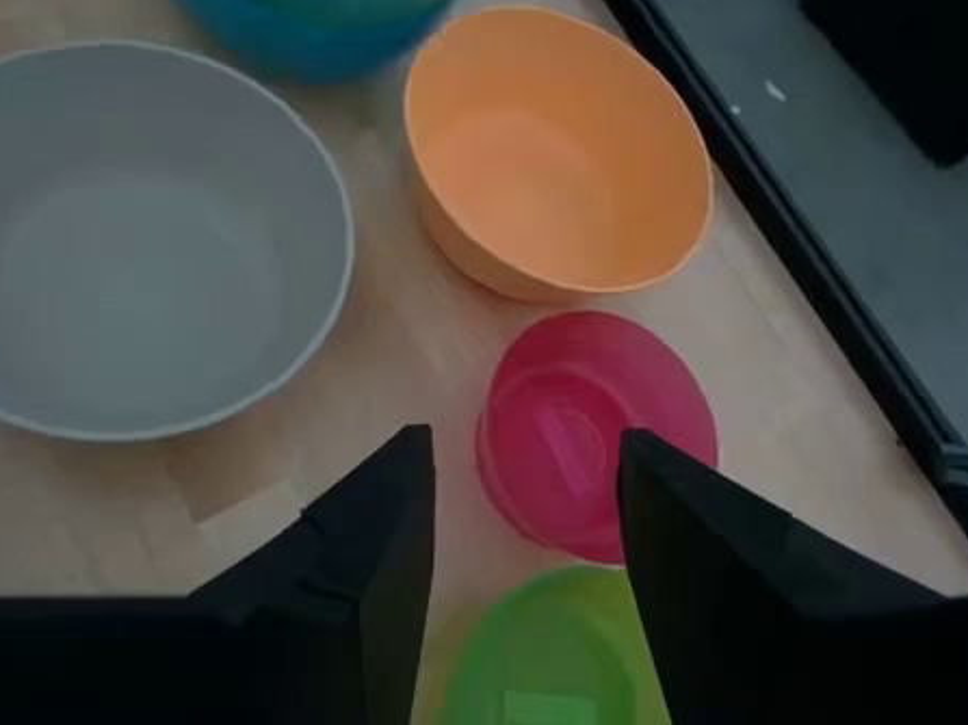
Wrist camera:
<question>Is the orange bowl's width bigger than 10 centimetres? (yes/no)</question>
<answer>Yes.</answer>
